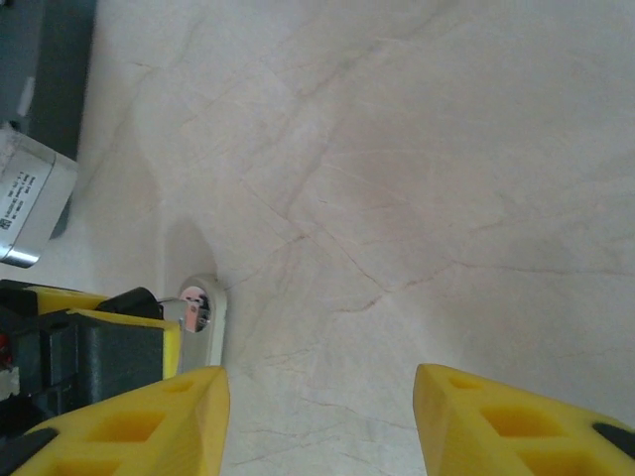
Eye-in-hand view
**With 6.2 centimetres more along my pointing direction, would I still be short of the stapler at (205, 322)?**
yep

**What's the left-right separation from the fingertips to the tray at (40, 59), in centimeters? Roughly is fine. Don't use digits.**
left by twenty-one centimetres

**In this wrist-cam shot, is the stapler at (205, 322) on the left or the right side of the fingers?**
left

